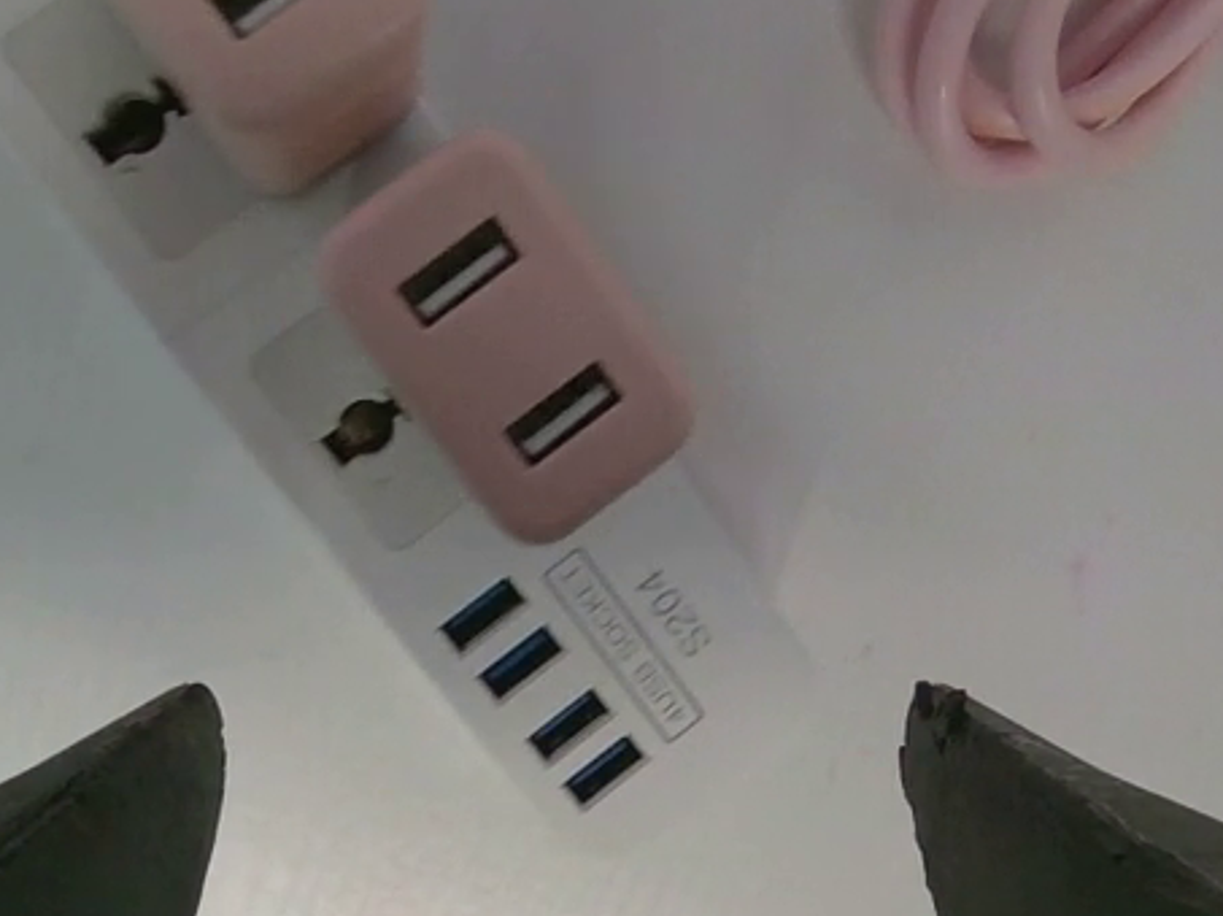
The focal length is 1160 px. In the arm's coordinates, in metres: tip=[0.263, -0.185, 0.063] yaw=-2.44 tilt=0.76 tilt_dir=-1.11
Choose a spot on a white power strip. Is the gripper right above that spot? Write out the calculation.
White power strip: at (611, 655)
Where the gripper would land: (525, 671)
Offset right in the picture ≈ 0.013 m
Offset up in the picture ≈ 0.002 m
Picture right, in the arm's axes = (cos(yaw), sin(yaw)) = (cos(-2.44), sin(-2.44)) = (-0.764, -0.645)
Picture up, in the arm's axes = (-sin(yaw), cos(yaw)) = (0.645, -0.764)
Move = offset right × picture right + offset up × picture up = 0.013 × (-0.764, -0.645) + 0.002 × (0.645, -0.764) = (-0.009, -0.010) m
Target = tip + move = (0.263, -0.185) + (-0.009, -0.010) = (0.254, -0.195) m
Length of the move = √((-0.009)² + (-0.010)²) = 0.013 m
Lined up (within 0.02 m)? 0.013 < 0.02, so yes
